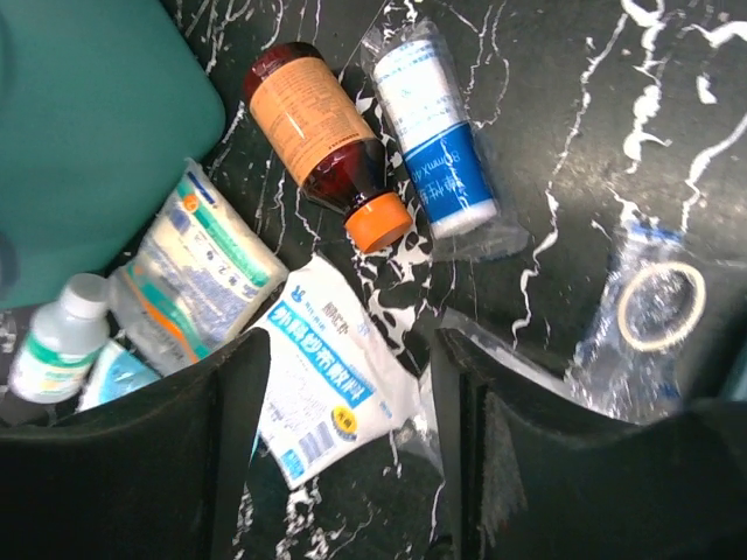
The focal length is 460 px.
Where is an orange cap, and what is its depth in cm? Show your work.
Location: (377, 224)
Opposite edges: (353, 240), (404, 206)
Apparent span = sqrt((404 - 353)^2 + (240 - 206)^2) = 61 px
Real span ≈ 2.7 cm
Depth = focal length * real span / apparent span = 460 * 2.7 / 61 = 20.4 cm
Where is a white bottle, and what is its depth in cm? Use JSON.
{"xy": [68, 331], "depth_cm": 30.2}
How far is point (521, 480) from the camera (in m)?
0.07
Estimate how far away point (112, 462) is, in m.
0.06
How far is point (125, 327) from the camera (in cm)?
30.4
